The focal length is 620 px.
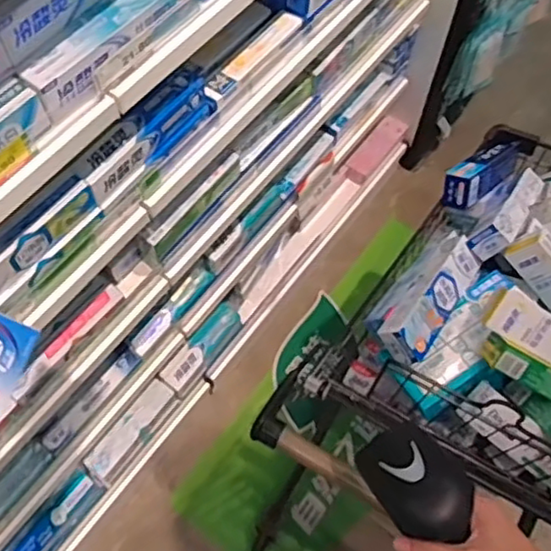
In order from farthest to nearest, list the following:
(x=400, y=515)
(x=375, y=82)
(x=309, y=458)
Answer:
(x=375, y=82) → (x=309, y=458) → (x=400, y=515)

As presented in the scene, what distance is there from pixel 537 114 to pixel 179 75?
1.532m

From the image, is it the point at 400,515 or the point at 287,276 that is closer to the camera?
the point at 400,515

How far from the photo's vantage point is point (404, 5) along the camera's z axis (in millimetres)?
1312

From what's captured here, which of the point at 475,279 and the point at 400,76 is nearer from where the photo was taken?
the point at 475,279

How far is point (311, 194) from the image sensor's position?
147.5cm

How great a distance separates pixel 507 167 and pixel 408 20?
0.496 meters

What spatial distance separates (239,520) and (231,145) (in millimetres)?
878

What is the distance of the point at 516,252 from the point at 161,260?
0.553m

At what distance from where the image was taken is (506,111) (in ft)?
6.546

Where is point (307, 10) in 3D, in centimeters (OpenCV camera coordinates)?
(5.0, -42.3, 96.9)

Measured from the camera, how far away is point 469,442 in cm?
92.7

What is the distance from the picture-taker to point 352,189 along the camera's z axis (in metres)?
1.704

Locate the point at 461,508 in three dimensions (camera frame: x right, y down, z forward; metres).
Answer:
(0.142, 0.178, 0.505)

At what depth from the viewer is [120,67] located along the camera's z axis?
2.195 feet

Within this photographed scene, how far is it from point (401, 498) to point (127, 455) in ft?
3.105

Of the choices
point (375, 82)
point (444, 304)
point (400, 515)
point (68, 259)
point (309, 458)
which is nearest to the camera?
point (400, 515)

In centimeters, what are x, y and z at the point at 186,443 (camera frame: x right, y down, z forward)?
(-21.4, 39.5, 149.8)

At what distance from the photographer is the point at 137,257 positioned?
3.501 feet

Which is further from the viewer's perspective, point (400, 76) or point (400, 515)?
point (400, 76)

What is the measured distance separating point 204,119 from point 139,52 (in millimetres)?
224

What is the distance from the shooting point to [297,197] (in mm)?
1404

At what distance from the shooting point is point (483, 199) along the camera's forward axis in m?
1.025
